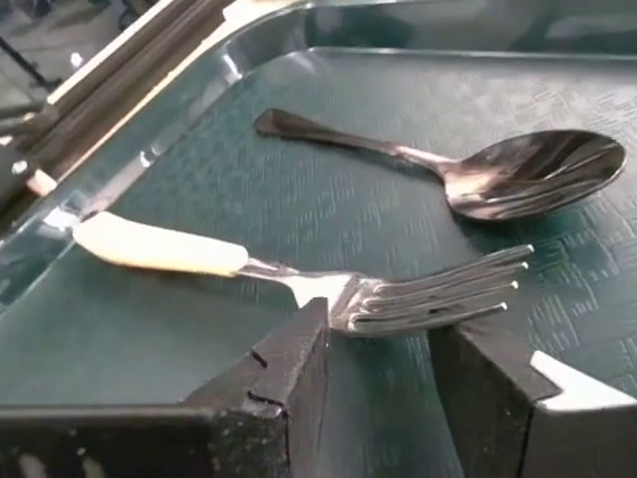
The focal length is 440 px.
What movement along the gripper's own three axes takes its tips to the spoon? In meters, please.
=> 0.050m to the right, 0.031m up, 0.032m forward
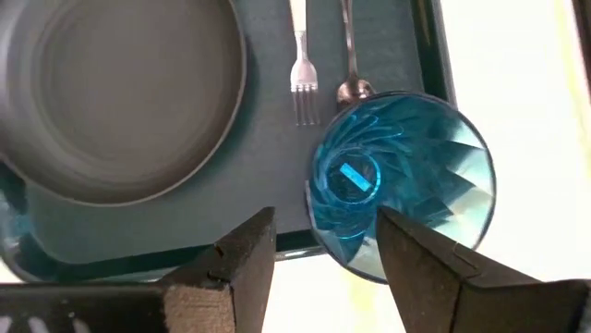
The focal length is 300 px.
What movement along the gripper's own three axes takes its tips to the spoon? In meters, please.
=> 0.044m to the right, 0.023m up, 0.206m forward
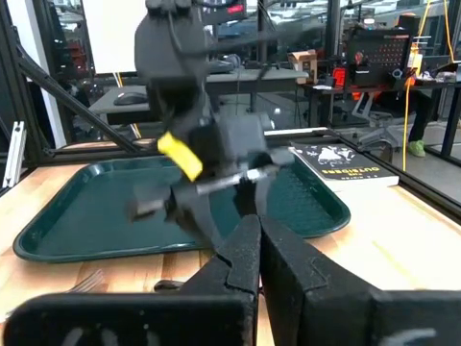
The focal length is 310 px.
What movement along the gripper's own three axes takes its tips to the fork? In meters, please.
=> 0.168m to the left, 0.186m down, 0.200m forward
